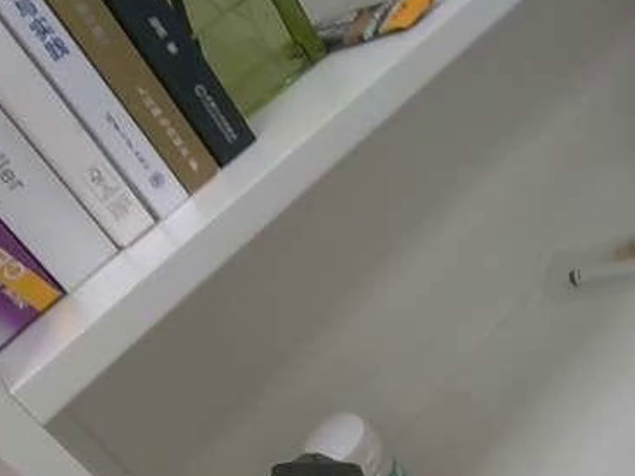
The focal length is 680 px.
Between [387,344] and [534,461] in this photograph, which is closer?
[534,461]

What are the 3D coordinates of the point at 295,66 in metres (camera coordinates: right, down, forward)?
(-0.014, -0.101, 0.417)

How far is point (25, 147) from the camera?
289 millimetres

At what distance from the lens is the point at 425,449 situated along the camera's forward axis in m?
0.605

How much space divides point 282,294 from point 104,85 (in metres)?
0.297

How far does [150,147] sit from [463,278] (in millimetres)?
428

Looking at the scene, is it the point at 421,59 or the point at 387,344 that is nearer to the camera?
the point at 421,59

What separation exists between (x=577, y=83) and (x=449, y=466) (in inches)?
16.58

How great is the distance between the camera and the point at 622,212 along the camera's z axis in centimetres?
75.1

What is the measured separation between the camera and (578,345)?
615 mm

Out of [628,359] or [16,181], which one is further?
[628,359]

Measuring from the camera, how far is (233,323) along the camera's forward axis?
545 mm

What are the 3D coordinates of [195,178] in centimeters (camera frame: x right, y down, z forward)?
(-5.8, -2.8, 32.4)

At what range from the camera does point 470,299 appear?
0.677m

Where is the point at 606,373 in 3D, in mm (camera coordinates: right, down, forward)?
(241, 114, 571)

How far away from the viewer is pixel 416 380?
64.7cm

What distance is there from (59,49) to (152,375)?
11.27 inches

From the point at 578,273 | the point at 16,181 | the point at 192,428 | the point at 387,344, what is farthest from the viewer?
the point at 578,273

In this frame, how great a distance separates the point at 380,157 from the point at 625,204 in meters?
0.315

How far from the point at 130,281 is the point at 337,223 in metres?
0.341

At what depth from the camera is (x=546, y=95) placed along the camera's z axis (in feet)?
2.355

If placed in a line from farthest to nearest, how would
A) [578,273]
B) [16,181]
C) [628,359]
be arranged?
[578,273], [628,359], [16,181]

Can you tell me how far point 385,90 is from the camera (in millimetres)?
315
